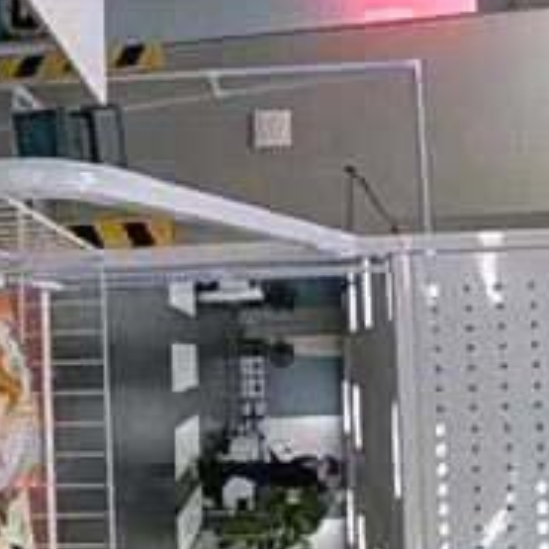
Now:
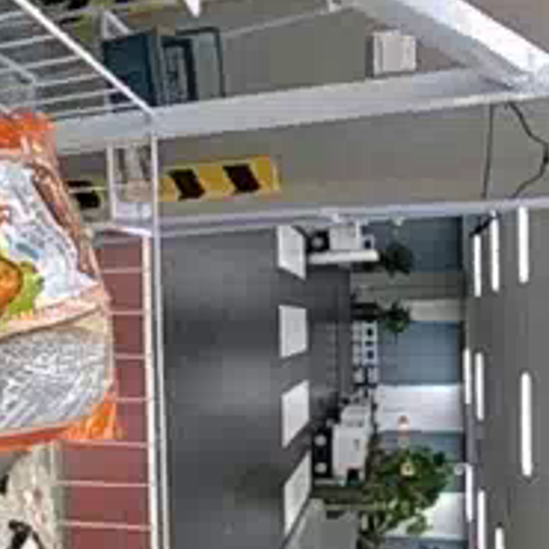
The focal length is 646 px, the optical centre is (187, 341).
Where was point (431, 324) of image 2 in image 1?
[313, 359]
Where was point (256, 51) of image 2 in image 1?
[152, 123]
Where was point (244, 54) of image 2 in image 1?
[142, 125]
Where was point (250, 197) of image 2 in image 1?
[145, 251]
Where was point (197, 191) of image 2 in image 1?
[96, 242]
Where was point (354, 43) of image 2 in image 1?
[237, 120]
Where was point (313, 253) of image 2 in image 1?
[203, 292]
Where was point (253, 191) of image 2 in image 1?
[148, 246]
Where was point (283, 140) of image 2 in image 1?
hidden
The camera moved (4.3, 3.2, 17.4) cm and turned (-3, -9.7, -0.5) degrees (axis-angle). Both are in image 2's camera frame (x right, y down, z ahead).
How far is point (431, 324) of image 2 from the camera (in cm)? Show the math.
Same point in image 1: (313, 359)
Lens distortion: small
Corrected for the turn = (313, 359) rotated by (3, 9.7, 0.5) degrees = (432, 327)
Disparity in y = 327 − 324 = 3 px, too small to triangulate
Estimated depth ≈ 1074.6 cm
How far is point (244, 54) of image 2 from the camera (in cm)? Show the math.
Same point in image 1: (142, 125)
Lens distortion: small
Corrected for the turn = (142, 125) rotated by (3, 9.7, 0.5) degrees = (254, 86)
Disparity in y = 86 − 54 = 32 px
Pixels from centre = 86 − 341 = -255 px
Depth = (focal length × move down − pixels from centre × move ahead) ÷ disparity = (646 × 3.2 − (-255) × 17.4) ÷ 32 = (2067.2 − (-4437)) ÷ 32 = 6504.2 ÷ 32 = 203.3 cm
